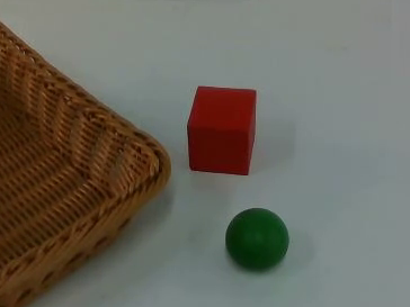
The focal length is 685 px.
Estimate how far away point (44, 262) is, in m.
0.425
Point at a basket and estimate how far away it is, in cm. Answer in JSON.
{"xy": [151, 165], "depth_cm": 47.2}
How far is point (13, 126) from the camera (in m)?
0.585
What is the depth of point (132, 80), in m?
0.633
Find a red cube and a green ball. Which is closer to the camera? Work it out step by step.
Red cube: at (223, 128), depth ≈ 50.7 cm
Green ball: at (257, 238), depth ≈ 45.5 cm
Depths: 45.5 < 50.7
Closer: green ball
